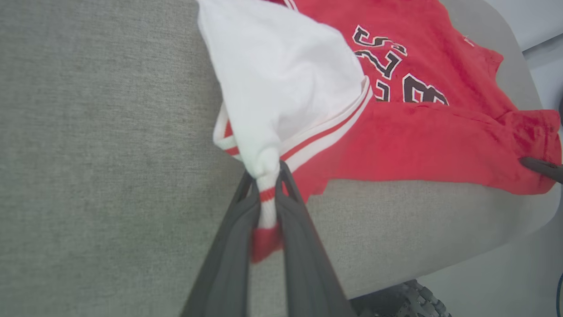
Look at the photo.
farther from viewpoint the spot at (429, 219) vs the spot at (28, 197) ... spot at (429, 219)
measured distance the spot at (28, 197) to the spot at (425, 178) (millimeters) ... 320
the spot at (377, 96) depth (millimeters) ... 217
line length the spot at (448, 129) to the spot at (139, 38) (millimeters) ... 307
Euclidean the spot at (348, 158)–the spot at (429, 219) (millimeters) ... 137
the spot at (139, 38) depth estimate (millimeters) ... 145
